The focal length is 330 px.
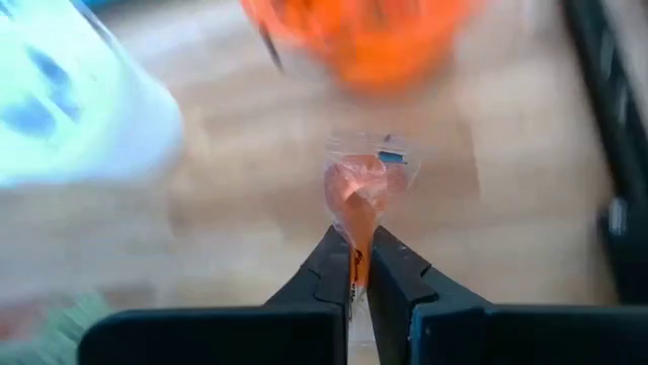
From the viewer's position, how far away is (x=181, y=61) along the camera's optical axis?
36.3cm

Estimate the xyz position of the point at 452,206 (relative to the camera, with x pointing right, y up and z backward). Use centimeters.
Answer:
(9.8, -1.9, -26.6)

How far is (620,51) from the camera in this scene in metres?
0.244

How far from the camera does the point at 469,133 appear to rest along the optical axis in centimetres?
27.2

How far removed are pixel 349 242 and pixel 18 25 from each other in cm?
35.1

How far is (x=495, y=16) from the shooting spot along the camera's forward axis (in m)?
0.284

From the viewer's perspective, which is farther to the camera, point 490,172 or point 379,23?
point 490,172

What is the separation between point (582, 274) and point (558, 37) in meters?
0.189

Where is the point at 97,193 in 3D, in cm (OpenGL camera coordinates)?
(-25.8, -1.1, -36.1)

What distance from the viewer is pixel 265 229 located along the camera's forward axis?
0.303 meters

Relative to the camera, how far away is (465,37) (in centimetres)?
28.7

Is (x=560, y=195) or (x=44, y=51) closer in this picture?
(x=560, y=195)

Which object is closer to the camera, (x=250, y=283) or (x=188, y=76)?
(x=250, y=283)

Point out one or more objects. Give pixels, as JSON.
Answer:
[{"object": "red candy", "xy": [360, 183]}]

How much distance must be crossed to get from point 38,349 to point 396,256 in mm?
444

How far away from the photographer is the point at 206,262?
1.027 feet

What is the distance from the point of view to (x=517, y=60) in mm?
272

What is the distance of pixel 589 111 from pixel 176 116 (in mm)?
372
